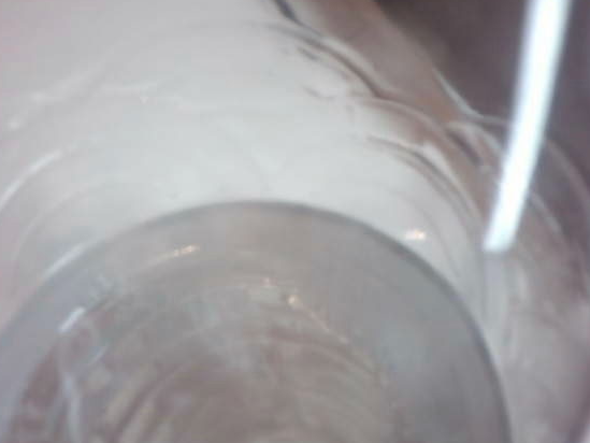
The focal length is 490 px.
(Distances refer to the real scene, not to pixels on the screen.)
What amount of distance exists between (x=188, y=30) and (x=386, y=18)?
0.250 metres

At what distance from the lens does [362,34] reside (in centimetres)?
51.2

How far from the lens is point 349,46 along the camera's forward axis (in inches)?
19.45

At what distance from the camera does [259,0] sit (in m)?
0.452

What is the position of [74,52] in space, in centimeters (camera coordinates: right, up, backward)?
(-14.8, 11.4, -33.9)

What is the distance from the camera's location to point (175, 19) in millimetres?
394

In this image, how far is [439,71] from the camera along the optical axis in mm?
552

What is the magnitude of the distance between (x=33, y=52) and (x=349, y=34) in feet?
0.973

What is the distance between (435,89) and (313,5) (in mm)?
164

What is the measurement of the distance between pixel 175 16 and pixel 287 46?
0.101 m

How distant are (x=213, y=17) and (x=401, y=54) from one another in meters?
0.221

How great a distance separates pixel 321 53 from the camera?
0.469m

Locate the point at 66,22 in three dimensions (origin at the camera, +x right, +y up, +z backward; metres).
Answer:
(-0.156, 0.136, -0.344)

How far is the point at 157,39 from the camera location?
378mm

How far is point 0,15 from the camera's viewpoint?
32.2 cm

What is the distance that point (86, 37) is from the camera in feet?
1.142

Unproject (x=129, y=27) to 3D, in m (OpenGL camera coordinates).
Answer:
(-0.122, 0.143, -0.369)
